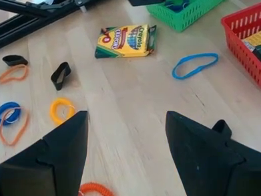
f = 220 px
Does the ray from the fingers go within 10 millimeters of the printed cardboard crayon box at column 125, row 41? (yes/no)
No.
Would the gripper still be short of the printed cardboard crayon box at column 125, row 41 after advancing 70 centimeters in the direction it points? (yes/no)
No.
